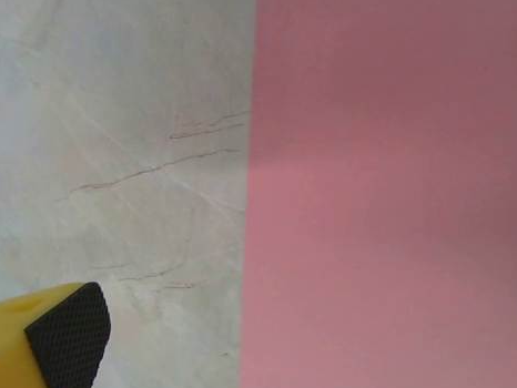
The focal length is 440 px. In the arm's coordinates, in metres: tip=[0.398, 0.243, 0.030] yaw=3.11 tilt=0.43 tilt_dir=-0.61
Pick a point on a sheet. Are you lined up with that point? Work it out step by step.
Sheet: pixel (448, 183)
Spot straight below the gripper: (342, 265)
Offset right in the picture ≈ 0.024 m
Offset up in the picture ≈ 0.024 m
Picture right, in the arm's axes = (cos(yaw), sin(yaw)) = (cos(3.11), sin(3.11)) = (-1.000, 0.032)
Picture up, in the arm's axes = (-sin(yaw), cos(yaw)) = (-0.032, -1.000)
Move = offset right · picture right + offset up · picture up = 0.024 · (-1.000, 0.032) + 0.024 · (-0.032, -1.000) = (-0.025, -0.023) m
Goal = tip + move = (0.398, 0.243) + (-0.025, -0.023) = (0.373, 0.220) m
Distance to move = √((-0.025)² + (-0.023)²) = 0.034 m
Lined up (within 0.02 m)? 0.034 ≥ 0.02, so no
